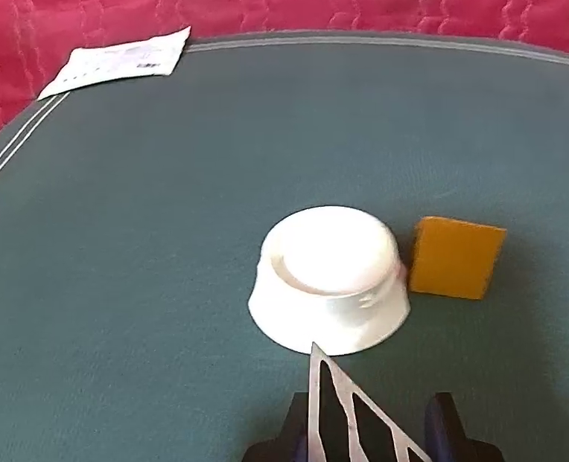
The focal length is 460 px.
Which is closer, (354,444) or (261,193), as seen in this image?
(354,444)

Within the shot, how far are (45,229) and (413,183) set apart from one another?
210 mm

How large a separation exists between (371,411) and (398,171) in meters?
0.177

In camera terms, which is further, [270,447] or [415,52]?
[415,52]

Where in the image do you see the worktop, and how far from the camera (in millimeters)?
(77,284), 206 millimeters

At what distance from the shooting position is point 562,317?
164 mm

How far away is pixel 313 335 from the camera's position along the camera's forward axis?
0.160 metres

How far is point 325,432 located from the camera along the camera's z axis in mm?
97

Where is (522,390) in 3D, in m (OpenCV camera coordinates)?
(0.084, 0.057, 0.142)

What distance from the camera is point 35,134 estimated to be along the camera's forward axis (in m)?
0.344

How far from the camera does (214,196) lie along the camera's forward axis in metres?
0.247

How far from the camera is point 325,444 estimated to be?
0.096m

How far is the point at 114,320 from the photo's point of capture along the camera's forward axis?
187mm

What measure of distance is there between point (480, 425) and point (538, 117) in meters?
0.259

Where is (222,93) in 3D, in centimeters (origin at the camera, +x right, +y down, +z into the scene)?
(-5.1, -10.8, 35.0)

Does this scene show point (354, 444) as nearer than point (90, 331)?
Yes

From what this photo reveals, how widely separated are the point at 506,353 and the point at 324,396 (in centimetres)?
9.0

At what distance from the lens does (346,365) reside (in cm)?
16.0

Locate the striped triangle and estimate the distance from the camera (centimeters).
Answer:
[356, 459], 9.0 centimeters
